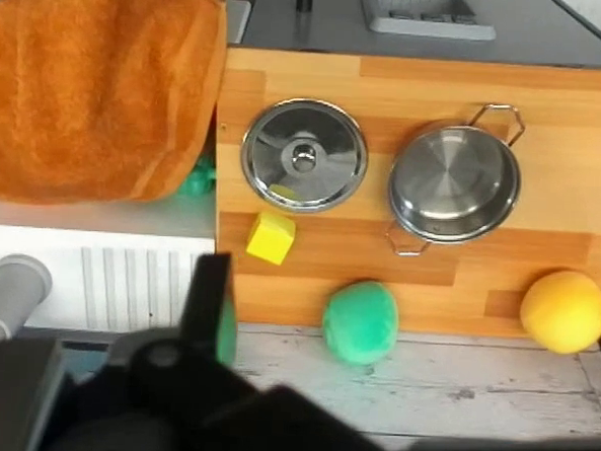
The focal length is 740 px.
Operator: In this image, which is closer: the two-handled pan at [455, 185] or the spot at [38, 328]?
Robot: two-handled pan at [455, 185]
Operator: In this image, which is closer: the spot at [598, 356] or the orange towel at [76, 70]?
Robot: orange towel at [76, 70]
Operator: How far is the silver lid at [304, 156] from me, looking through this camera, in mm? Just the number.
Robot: 578
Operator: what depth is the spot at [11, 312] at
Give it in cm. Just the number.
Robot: 60.3
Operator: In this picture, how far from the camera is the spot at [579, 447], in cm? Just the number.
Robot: 9.5
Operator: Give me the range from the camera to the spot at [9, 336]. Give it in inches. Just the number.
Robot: 23.2
